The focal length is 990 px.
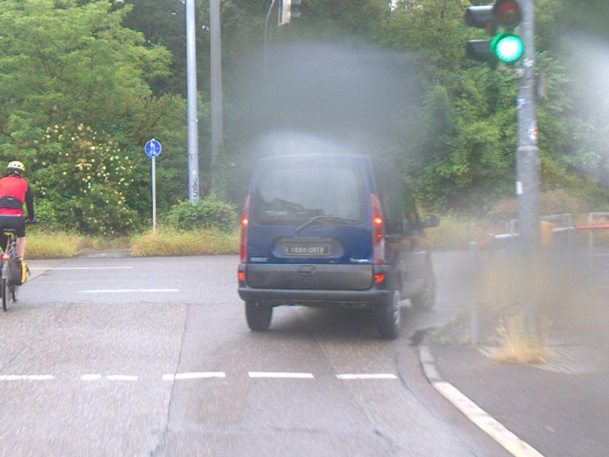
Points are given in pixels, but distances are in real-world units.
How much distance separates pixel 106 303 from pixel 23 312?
1.23m

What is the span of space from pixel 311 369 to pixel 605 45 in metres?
33.8

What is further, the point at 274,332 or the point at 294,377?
the point at 274,332

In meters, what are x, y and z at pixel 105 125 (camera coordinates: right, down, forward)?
(-6.39, -3.14, 31.49)

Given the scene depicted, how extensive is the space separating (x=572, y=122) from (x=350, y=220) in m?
24.6

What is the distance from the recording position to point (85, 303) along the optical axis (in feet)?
42.1

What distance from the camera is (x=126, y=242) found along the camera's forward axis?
29.1 m

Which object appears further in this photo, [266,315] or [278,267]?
[266,315]

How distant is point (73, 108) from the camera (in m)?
30.1

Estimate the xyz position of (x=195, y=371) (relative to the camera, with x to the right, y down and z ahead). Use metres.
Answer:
(-0.90, 1.12, 8.18)

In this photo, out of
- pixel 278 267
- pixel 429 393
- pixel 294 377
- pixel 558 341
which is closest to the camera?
pixel 429 393

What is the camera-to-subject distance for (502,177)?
32265mm

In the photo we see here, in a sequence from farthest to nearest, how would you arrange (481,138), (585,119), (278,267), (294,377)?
(585,119)
(481,138)
(278,267)
(294,377)

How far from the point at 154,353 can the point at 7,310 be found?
365 centimetres

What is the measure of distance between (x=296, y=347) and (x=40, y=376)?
2.51 metres

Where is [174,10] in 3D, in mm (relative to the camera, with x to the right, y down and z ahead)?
(-7991, -12776, 60333)

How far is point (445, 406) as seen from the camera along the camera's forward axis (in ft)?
23.2

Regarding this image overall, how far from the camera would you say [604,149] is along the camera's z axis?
33059 mm

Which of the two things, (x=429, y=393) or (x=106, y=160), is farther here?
(x=106, y=160)

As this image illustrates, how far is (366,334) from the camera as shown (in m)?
10.3

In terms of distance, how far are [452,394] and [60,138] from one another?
78.8 feet

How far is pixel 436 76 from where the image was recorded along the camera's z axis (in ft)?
114

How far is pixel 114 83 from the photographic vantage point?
99.8 ft
